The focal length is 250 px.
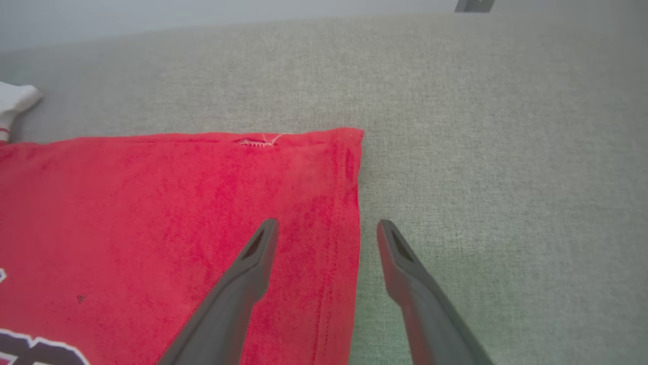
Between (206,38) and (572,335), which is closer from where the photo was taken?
(572,335)

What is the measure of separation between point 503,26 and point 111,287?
14.07 inches

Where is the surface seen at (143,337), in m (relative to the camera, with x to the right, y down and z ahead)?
(-0.096, 0.083, 0.129)

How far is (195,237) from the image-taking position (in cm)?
14.7

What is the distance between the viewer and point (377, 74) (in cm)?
19.7

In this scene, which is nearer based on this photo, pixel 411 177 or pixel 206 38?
pixel 411 177

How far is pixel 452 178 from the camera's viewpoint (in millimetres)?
159

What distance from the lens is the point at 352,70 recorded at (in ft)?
0.66

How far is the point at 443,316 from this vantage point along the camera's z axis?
6.4cm

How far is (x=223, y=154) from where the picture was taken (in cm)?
16.7

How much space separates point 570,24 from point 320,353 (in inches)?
13.57

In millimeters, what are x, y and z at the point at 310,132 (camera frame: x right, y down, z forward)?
(-8, -35, 173)

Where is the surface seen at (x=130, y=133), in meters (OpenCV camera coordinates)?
(-0.146, -0.037, 0.186)

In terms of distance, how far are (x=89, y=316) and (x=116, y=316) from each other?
17mm

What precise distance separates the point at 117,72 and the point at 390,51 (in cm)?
24.1

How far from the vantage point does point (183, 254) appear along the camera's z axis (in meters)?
0.14

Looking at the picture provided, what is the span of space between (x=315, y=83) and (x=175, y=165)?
11.7 cm

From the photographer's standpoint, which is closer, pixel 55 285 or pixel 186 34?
pixel 55 285

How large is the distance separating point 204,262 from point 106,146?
12.2 centimetres

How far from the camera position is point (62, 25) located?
393mm

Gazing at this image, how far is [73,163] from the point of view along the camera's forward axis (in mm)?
171
